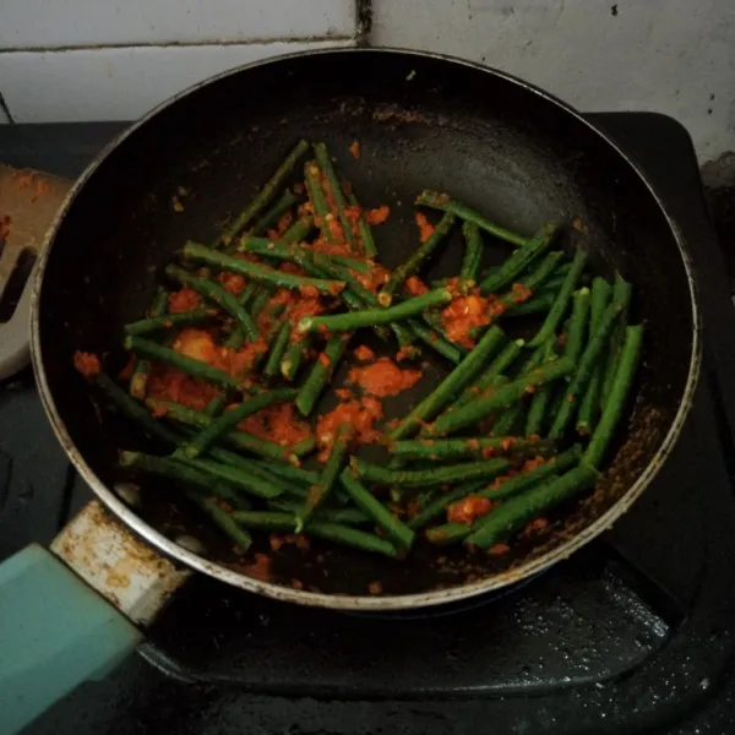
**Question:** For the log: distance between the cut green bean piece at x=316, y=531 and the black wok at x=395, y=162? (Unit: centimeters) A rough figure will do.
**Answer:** 17 cm.

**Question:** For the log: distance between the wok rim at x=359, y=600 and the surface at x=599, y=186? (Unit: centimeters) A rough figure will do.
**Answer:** 21 cm.

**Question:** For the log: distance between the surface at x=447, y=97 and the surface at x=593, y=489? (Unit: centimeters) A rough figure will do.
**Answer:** 17 cm.

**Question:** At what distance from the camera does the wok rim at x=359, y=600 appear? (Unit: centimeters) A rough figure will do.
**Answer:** 43 cm.

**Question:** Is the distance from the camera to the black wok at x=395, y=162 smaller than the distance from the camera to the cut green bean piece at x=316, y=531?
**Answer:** No.

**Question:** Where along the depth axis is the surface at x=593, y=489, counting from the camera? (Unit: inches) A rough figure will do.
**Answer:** 19 in.

